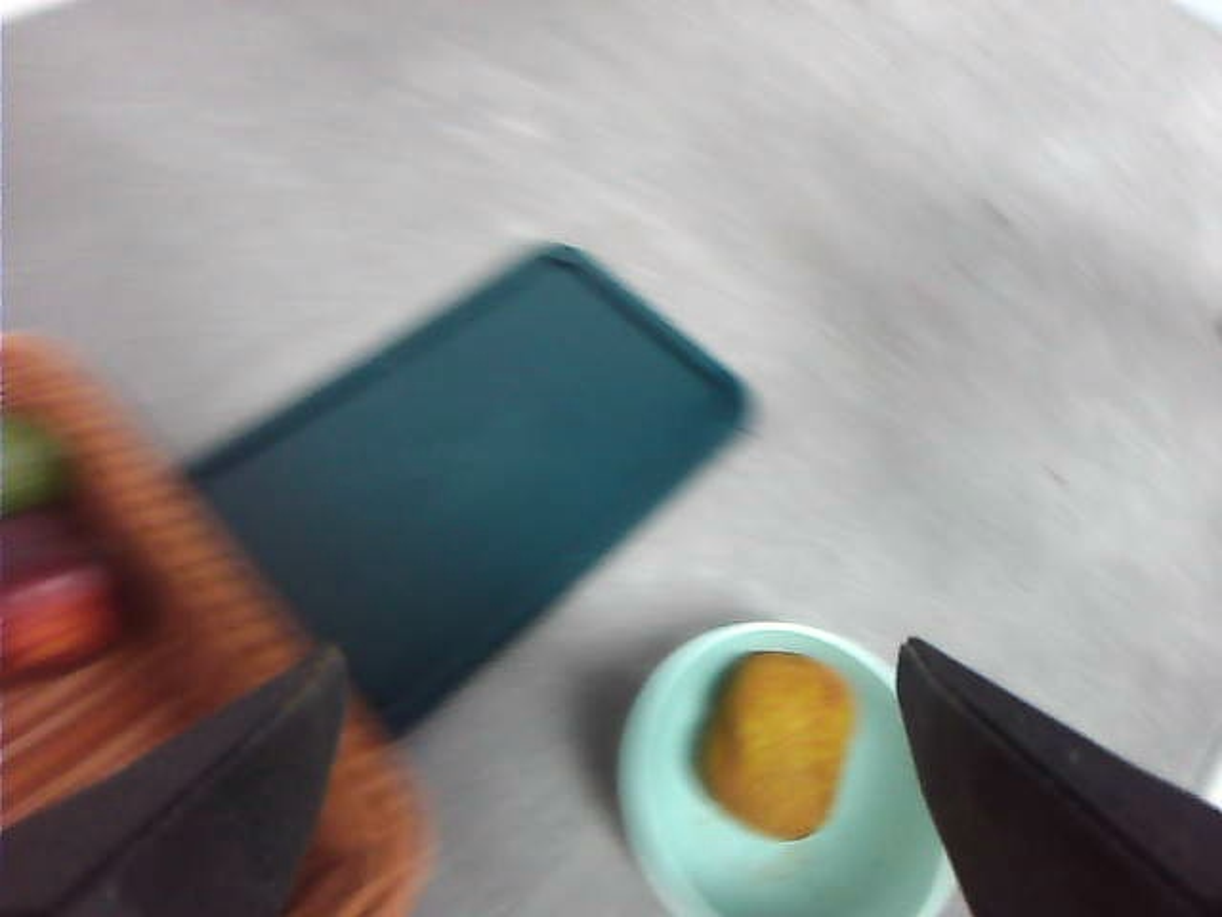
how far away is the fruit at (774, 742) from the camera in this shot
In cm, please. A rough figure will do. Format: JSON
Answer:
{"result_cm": 33}
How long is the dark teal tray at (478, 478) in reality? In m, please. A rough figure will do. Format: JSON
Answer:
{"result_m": 0.24}
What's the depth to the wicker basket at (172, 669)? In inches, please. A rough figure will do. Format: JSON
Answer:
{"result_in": 14}
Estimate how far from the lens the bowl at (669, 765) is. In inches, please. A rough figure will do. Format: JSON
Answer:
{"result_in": 14}
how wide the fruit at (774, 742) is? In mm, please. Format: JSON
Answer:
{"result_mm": 53}
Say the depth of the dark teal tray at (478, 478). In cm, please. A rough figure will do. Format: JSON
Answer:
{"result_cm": 42}
